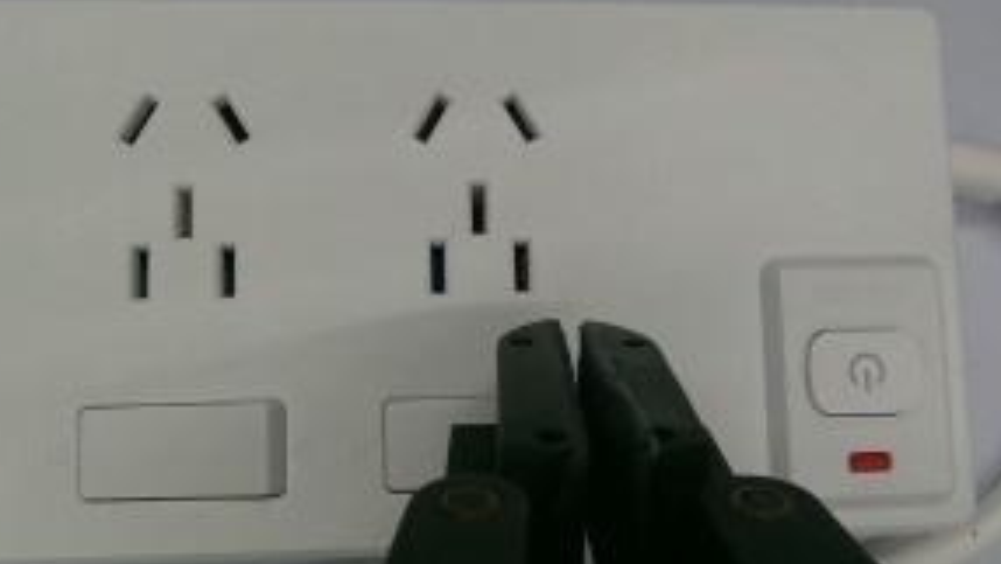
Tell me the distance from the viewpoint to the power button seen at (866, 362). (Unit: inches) 4.6 in
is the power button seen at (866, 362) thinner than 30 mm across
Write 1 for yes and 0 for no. 1
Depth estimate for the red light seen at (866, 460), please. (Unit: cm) 11.5 cm
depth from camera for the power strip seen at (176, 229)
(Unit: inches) 4.4 in
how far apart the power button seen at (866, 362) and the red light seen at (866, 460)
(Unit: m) 0.015 m
